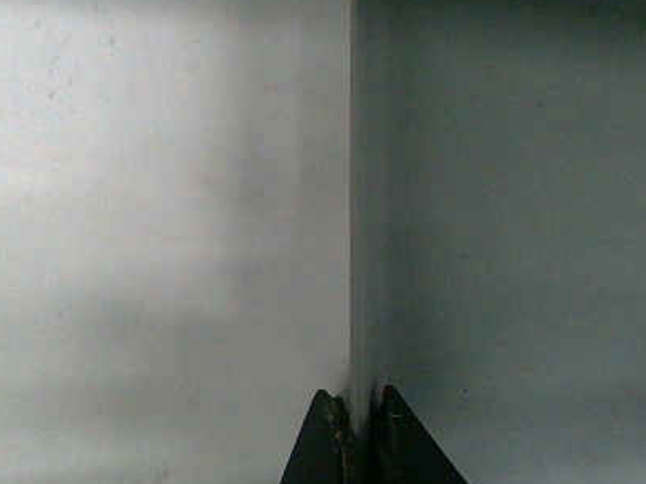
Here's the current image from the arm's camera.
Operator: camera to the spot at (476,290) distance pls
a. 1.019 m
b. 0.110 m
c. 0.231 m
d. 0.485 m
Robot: b
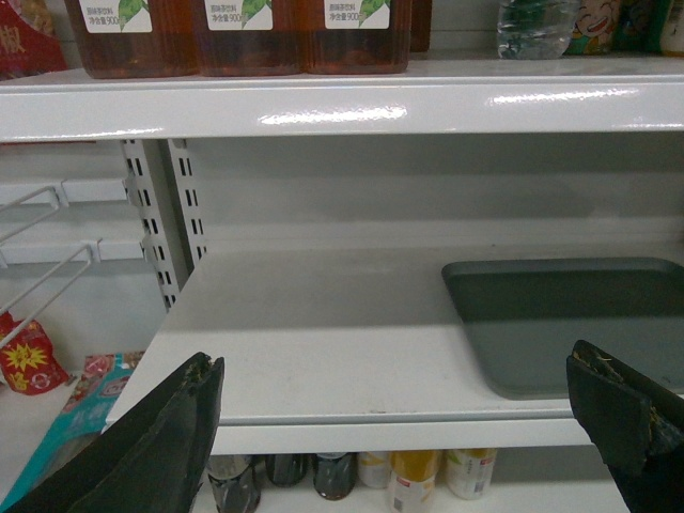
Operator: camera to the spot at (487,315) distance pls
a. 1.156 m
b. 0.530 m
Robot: b
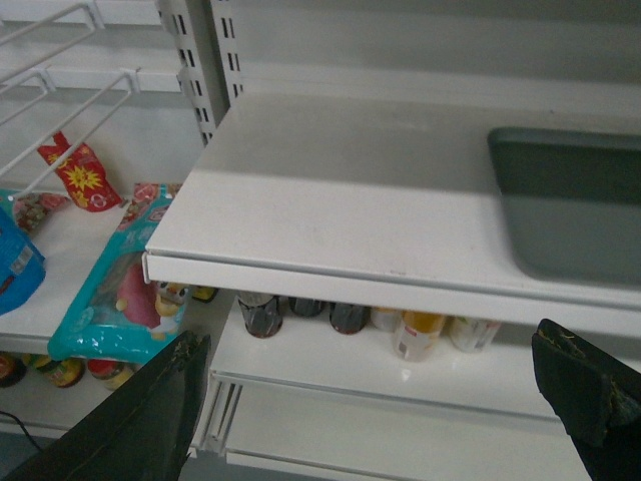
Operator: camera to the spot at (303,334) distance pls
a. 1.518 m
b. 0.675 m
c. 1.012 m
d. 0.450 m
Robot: b
